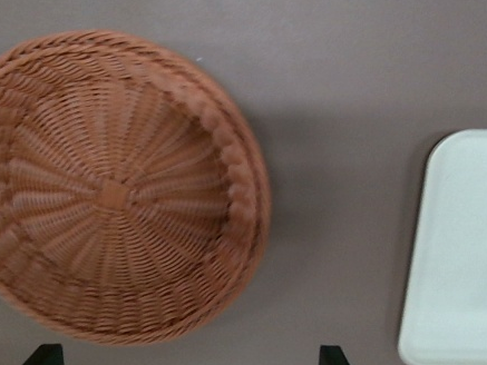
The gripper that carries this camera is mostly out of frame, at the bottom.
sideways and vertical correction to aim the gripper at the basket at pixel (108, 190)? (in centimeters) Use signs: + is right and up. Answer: [-10.3, 3.0]
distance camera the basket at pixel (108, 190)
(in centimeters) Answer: 42.7
